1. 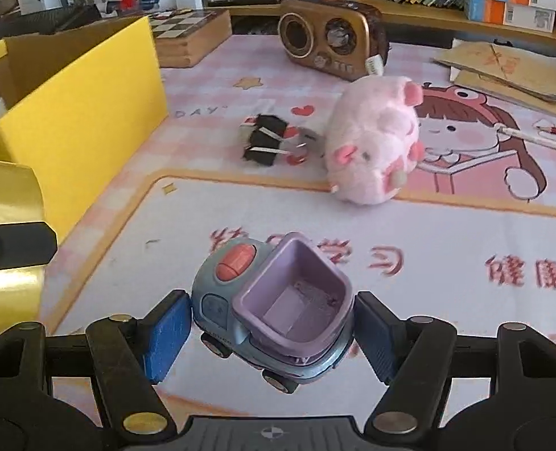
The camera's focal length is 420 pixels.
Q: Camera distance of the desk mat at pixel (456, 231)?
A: 29.9 cm
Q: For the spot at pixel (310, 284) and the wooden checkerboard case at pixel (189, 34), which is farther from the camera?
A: The wooden checkerboard case at pixel (189, 34)
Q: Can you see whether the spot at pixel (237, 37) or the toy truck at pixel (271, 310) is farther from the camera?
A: The spot at pixel (237, 37)
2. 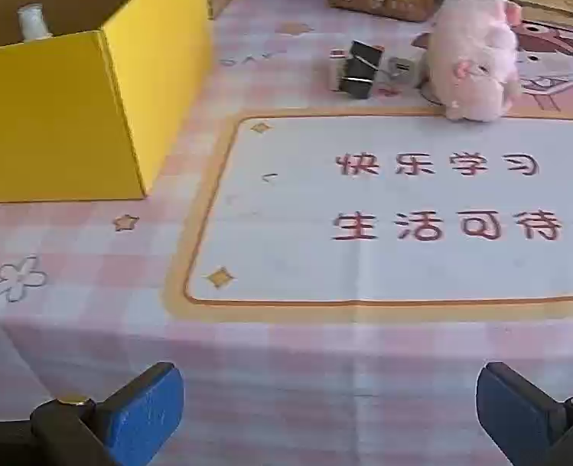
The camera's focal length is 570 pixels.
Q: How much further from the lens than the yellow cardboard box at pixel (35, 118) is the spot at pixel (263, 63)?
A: 18.9 cm
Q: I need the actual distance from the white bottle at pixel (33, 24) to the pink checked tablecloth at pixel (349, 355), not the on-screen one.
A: 30.9 cm
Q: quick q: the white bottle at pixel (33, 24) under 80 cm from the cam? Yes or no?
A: Yes
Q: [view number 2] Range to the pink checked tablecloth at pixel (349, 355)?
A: 26.8 cm
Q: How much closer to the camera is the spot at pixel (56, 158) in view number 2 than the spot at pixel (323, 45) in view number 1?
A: 12.5 cm
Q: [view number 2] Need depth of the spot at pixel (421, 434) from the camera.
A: 29.4 cm
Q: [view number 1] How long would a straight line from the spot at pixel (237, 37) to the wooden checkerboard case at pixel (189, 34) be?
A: 12.0 cm
